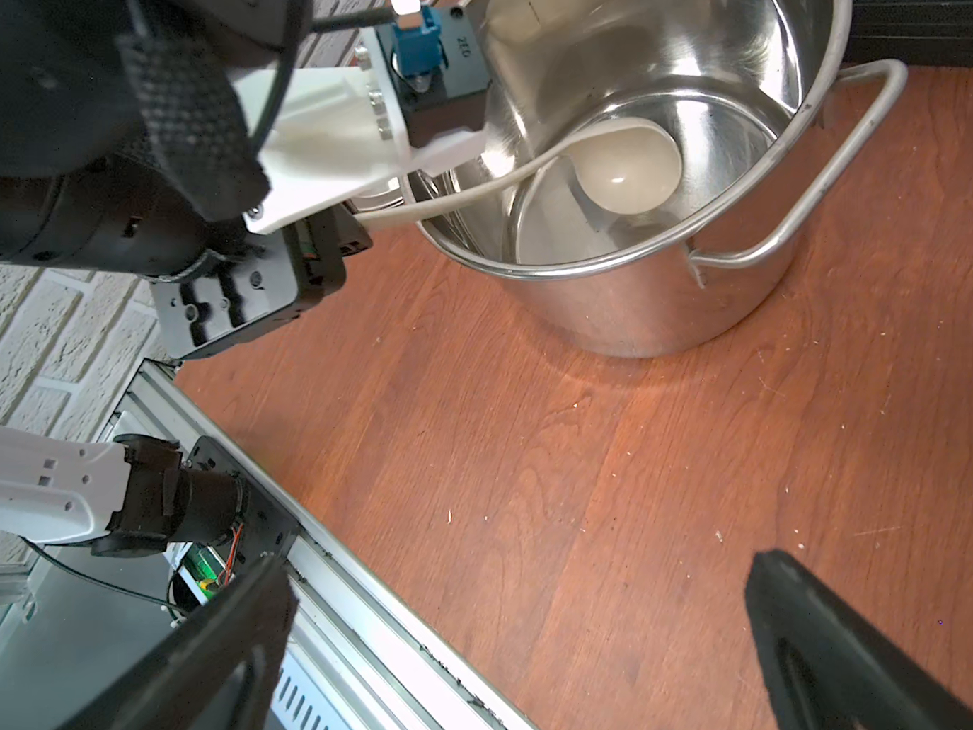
- fingers to the steel pot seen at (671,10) forward along the approach axis: 14.2 inches
- the steel pot side-to-side offset from the jaws: 4.3 inches to the right
- wrist-cam vertical offset from the tool axis to the steel pot: 4.6 inches up
